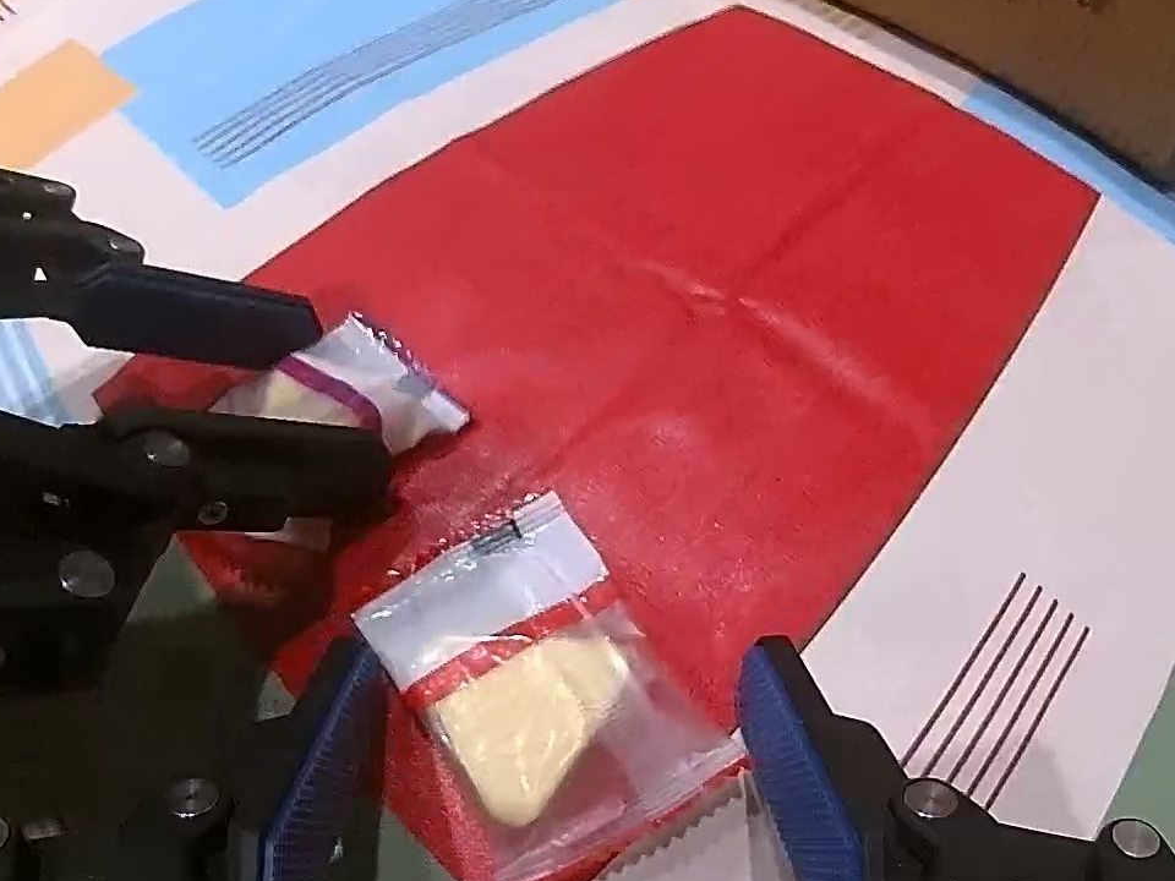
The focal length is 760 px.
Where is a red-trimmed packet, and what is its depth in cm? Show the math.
Location: (511, 639)
Opposite edges: (450, 754), (639, 629)
Size in pixels = √((639 - 450)² + (754 - 629)²) = 227 px
Real size ≈ 3.7 cm
Depth = focal length × real size / size in pixels = 760 × 3.7 / 227 = 12.4 cm
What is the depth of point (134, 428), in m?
0.098
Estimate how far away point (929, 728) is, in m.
0.117
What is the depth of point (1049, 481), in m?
0.143
